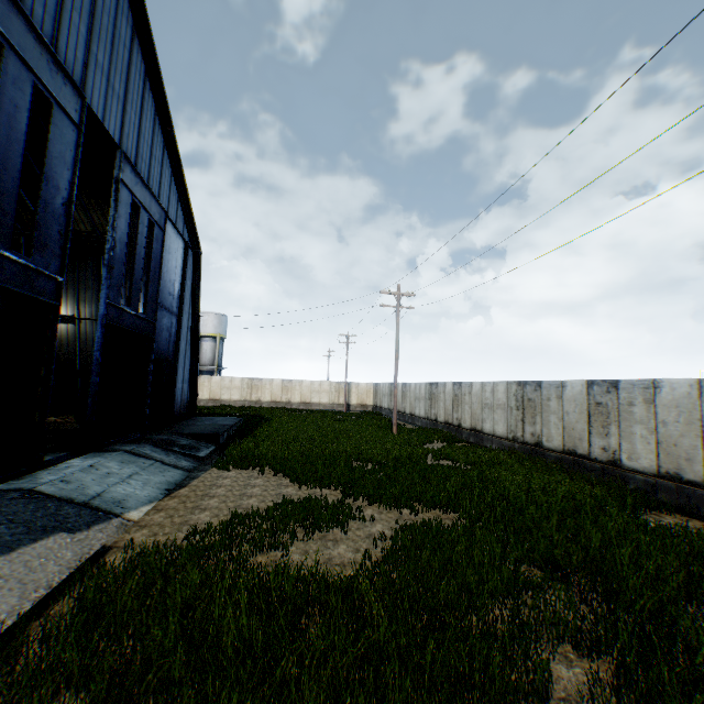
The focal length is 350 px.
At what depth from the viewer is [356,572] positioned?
5066 mm

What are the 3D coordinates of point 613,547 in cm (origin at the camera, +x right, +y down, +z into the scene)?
(489, 365, 658)

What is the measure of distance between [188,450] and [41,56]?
12.5 m

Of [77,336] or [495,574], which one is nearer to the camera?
[495,574]

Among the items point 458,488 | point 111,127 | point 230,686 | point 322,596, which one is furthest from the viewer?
point 111,127

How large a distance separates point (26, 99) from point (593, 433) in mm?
19082

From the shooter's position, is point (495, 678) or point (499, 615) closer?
point (495, 678)

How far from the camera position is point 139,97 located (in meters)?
13.9

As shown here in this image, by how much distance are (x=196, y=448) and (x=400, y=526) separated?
1034cm

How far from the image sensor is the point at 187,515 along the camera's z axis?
8266 millimetres

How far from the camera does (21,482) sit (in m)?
8.02

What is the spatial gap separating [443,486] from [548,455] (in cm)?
680

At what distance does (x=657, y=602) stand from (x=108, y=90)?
18736 millimetres

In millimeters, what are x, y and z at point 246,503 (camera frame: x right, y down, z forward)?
(-2765, 3981, 9266)

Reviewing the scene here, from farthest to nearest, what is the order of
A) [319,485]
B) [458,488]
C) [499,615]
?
[319,485]
[458,488]
[499,615]

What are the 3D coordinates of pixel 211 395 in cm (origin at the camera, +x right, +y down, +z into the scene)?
(-1710, 530, 4291)

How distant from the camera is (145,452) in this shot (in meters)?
12.4

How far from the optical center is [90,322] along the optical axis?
2245 cm

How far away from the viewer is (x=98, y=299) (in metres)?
22.3

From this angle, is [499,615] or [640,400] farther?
[640,400]

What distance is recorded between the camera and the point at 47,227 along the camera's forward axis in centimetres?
907

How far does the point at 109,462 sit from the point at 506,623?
10.9 meters

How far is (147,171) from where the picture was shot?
1512 cm
